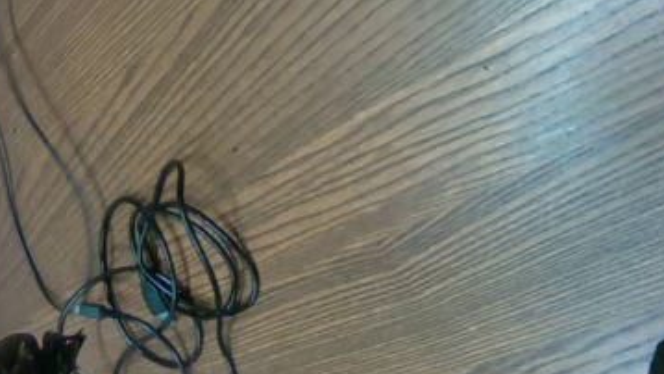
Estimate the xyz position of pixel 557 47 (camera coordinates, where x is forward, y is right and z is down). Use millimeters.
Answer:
(286, 111, -68)

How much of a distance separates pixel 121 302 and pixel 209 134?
0.19 meters

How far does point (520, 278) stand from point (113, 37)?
0.33 metres

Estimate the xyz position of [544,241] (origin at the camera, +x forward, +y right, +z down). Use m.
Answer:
(0.314, 0.112, 0.029)

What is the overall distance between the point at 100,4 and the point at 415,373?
343 mm

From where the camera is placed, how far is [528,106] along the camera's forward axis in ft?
0.98

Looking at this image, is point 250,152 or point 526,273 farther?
point 250,152

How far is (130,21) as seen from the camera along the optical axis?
0.43m

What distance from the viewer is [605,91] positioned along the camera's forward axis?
10.98 inches

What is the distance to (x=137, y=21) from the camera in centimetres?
43.0

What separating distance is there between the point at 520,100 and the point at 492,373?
0.16 m

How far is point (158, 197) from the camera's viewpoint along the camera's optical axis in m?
0.46

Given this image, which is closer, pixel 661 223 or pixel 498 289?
pixel 661 223

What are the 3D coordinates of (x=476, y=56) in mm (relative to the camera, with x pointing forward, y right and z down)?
(308, 76, -68)

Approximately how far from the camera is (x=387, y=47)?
333 mm

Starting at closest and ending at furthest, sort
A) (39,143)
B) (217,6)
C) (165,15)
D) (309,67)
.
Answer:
(309,67), (217,6), (165,15), (39,143)

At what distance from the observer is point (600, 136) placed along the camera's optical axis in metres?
0.29

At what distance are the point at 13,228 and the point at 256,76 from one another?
1.095 feet

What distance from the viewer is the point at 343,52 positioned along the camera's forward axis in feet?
1.14

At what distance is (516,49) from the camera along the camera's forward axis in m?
0.30

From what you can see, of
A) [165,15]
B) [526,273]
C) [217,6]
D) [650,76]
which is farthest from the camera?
[165,15]

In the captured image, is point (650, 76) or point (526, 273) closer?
point (650, 76)

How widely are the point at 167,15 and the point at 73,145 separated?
0.16 meters
